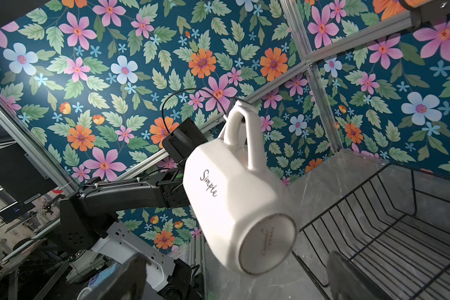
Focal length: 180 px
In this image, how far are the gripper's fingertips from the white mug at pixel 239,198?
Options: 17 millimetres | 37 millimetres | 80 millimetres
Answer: 37 millimetres
